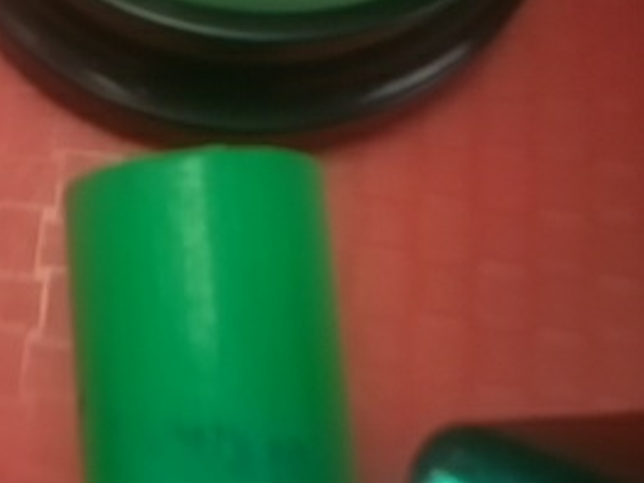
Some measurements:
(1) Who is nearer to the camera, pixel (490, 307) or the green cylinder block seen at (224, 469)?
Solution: green cylinder block seen at (224, 469)
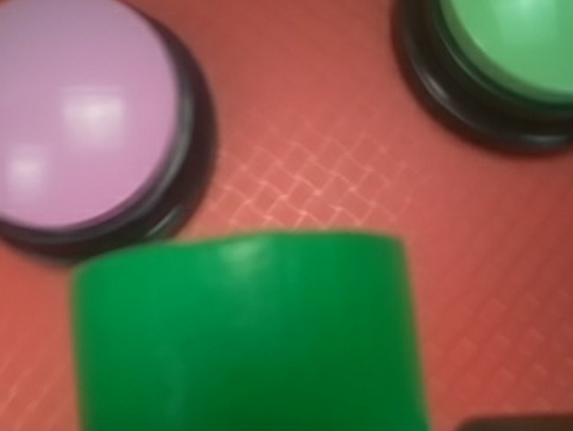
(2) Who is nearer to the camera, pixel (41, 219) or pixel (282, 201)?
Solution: pixel (41, 219)
